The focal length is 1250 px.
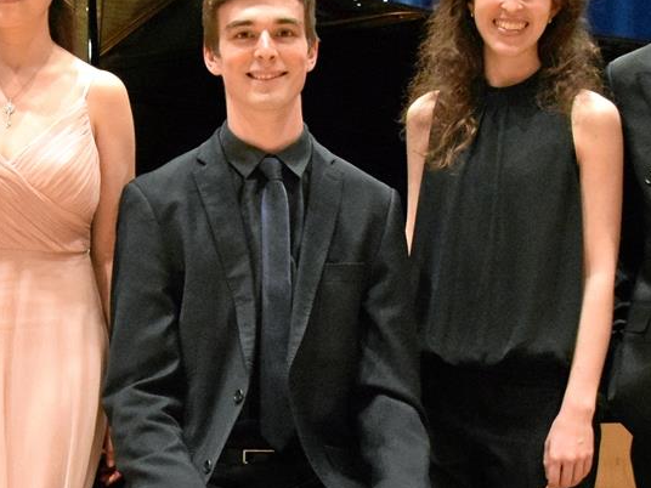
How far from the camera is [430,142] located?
2483 millimetres

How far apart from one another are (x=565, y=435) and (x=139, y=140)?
1467 millimetres

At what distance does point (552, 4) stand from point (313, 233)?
0.67 metres

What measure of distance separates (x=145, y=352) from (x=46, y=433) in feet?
0.86

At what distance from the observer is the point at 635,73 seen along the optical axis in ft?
8.26

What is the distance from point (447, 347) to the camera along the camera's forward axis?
2.38 meters

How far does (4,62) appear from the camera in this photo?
7.72ft

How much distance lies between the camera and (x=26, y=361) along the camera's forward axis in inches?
90.0

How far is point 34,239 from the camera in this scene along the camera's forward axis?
2296 millimetres

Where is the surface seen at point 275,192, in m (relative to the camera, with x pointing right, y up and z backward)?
(-0.09, 0.09, -2.28)

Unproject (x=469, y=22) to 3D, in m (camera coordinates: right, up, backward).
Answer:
(0.29, 0.45, -2.54)

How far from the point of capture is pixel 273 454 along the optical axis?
227 cm

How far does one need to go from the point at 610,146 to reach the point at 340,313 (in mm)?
605

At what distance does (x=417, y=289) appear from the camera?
2469 mm

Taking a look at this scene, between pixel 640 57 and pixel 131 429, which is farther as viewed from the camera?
pixel 640 57

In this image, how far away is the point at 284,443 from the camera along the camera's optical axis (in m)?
2.24

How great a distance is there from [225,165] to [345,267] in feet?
0.94

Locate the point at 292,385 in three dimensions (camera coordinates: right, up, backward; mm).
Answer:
(-60, -249, -2217)

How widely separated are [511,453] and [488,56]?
30.4 inches
